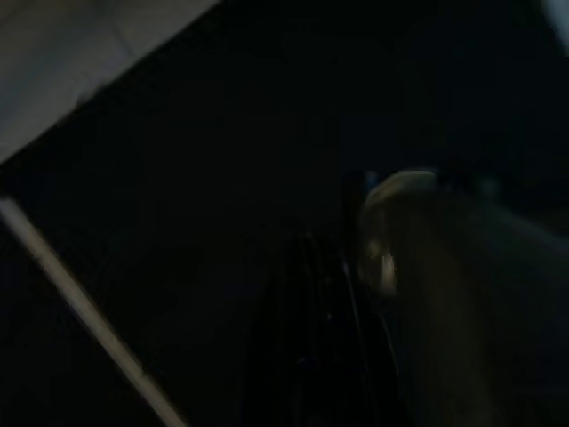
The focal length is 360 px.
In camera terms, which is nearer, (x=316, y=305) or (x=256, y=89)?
(x=316, y=305)

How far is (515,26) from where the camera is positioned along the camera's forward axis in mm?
545

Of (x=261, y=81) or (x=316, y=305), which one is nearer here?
(x=316, y=305)

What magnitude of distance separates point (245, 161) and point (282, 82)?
0.13m

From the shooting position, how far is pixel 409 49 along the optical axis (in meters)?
0.54

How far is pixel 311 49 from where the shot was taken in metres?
0.52

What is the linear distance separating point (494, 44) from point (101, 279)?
72.6cm

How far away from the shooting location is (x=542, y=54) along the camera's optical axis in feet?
1.83

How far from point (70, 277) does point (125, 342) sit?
14.4cm

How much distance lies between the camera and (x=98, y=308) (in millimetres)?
592

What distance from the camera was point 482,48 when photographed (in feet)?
1.80

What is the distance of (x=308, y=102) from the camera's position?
53.4cm

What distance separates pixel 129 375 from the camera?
60.1 cm

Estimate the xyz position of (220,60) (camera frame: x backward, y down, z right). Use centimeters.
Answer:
(-50.4, -21.8, -9.2)

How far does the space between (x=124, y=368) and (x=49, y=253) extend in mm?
228

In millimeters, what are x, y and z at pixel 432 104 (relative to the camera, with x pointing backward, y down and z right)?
(-562, -174, 234)

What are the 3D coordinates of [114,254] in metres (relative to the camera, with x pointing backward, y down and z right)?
(-0.568, 0.065, -0.273)

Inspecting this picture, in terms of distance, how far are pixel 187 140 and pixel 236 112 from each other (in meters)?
0.08

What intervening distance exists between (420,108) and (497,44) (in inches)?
5.99

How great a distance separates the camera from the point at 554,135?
0.57 metres
